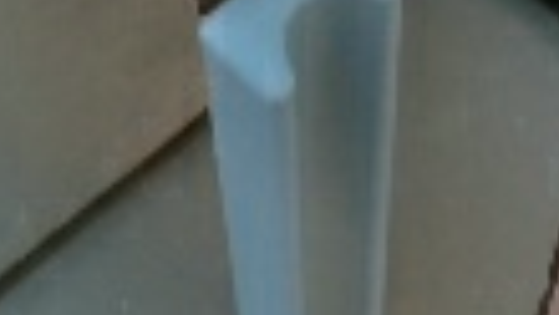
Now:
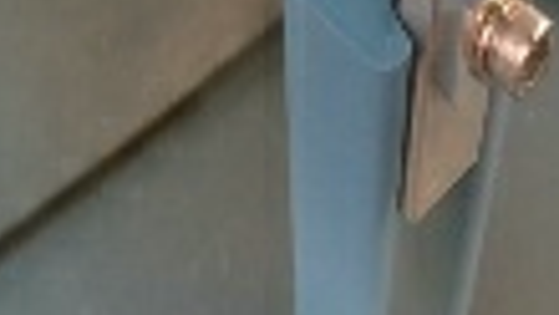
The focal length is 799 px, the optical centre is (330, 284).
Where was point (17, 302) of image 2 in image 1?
[62, 295]
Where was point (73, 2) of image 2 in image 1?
[108, 25]
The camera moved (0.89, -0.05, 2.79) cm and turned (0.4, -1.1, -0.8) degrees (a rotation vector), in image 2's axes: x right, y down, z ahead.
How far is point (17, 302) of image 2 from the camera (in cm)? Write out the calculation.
Match in image 1: (62, 295)
Lens distortion: small
With the camera's turn undone = (62, 295) rotated by (-0.4, 1.1, 0.8) degrees = (79, 297)
Shift in x = 79 - 17 = 62 px
Pixels from centre = 79 - 330 = -251 px
Depth = (focal length · move right - pixels from centre · move ahead) / shift = (799 · 0.89 - (-251) · 2.79) / 62 = (711.11 - (-700.29)) / 62 = 1411.4 / 62 = 22.8 cm
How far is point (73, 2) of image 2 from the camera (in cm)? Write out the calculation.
Match in image 1: (108, 25)
Lens distortion: small, but non-square pixels can throw off triangulation
Estimated depth ≈ 23.5 cm
